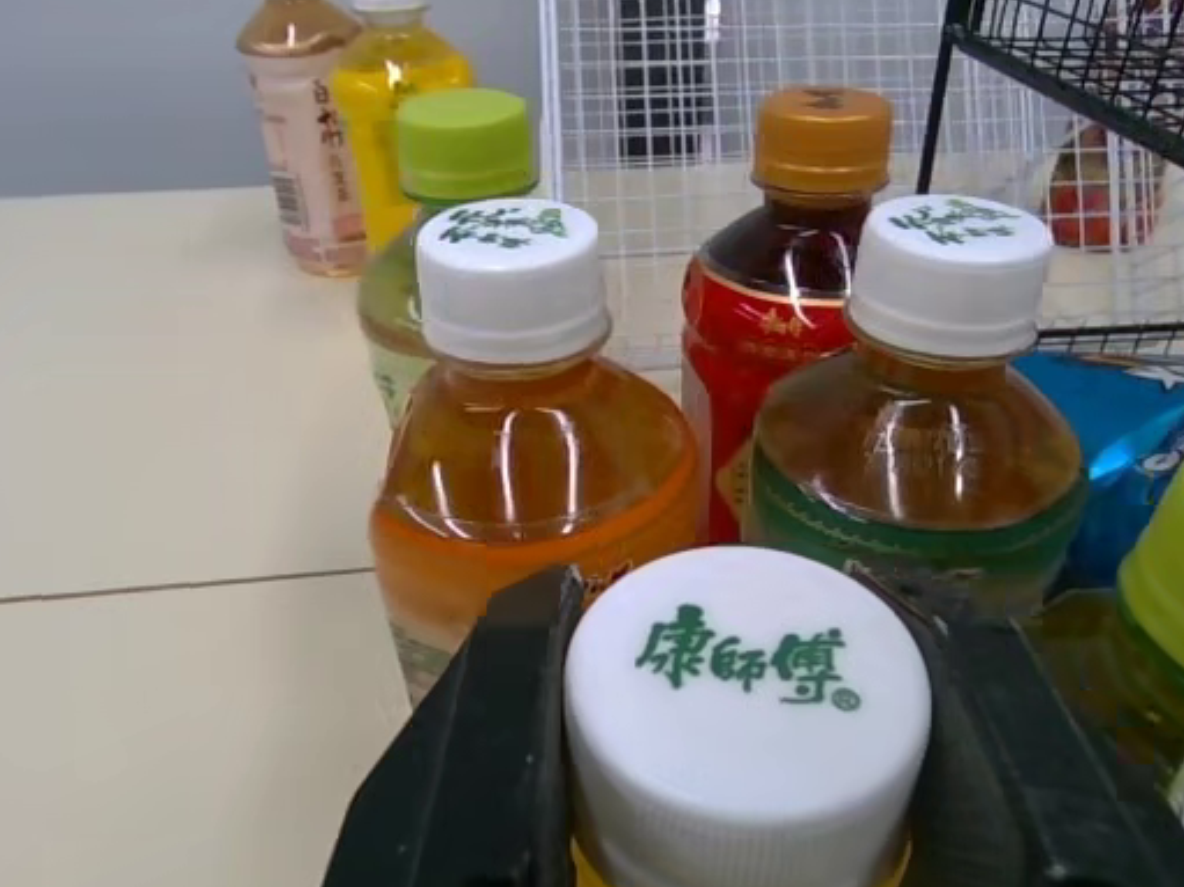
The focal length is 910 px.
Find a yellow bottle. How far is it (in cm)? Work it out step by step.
Pixel: (395, 63)
Opposite edges: (341, 111), (472, 80)
Size in pixels = sqrt((472 - 341)^2 + (111 - 80)^2) = 135 px
True size ≈ 5.9 cm
Distance = focal length * true size / size in pixels = 910 * 5.9 / 135 = 39.8 cm
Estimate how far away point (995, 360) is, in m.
0.14
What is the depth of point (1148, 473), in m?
0.22
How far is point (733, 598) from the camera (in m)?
0.08
